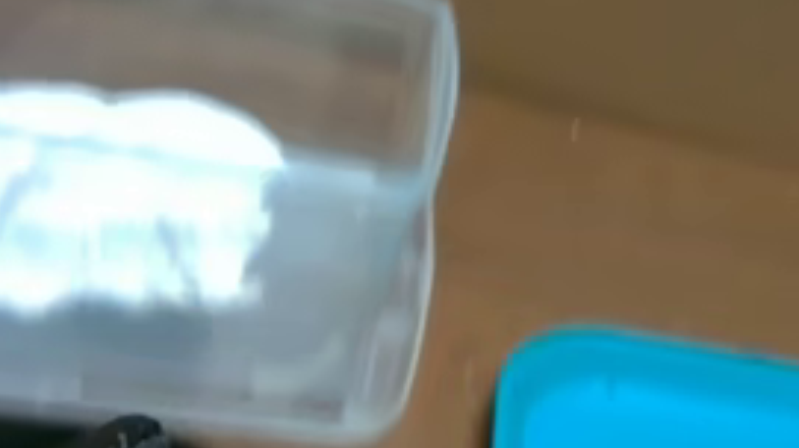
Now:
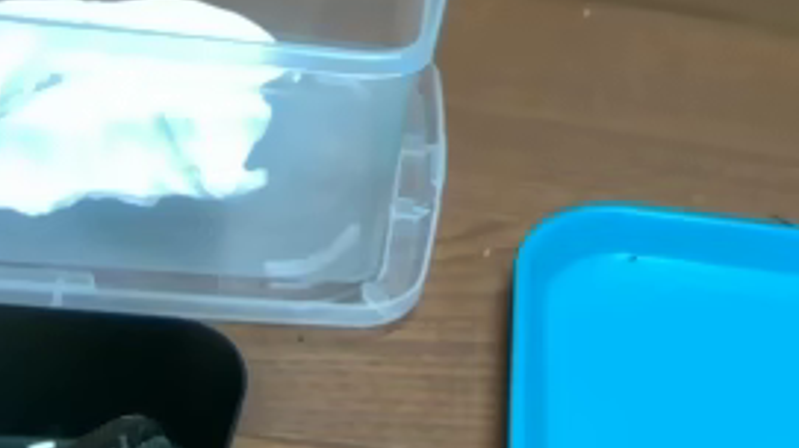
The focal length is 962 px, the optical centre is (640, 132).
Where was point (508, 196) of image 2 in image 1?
[491, 314]
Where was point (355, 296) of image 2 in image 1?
[337, 414]
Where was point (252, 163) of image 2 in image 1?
[247, 274]
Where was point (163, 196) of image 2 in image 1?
[157, 301]
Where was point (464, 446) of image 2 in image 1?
out of view
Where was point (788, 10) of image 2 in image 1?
[770, 138]
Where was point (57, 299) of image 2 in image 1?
[40, 405]
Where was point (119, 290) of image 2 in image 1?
[101, 394]
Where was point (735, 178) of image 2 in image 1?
[713, 307]
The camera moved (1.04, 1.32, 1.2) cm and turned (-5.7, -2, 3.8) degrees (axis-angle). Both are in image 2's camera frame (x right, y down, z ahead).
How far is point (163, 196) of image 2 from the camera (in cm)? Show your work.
Same point in image 1: (157, 301)
Lens distortion: small
Corrected for the turn = (157, 301) rotated by (5.7, 2, -3.8) degrees = (213, 231)
Parallax in x = 213 - 163 = 50 px
Pixels from centre = 213 - 640 = -427 px
Depth = (focal length * move right - pixels from centre * move ahead) / parallax = (962 * 1.04 - (-427) * 1.2) / 50 = (1000.48 - (-512.4)) / 50 = 1512.88 / 50 = 30.3 cm
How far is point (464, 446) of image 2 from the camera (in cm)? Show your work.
Same point in image 1: out of view, so can't triangulate
Estimated depth ≈ 29.6 cm
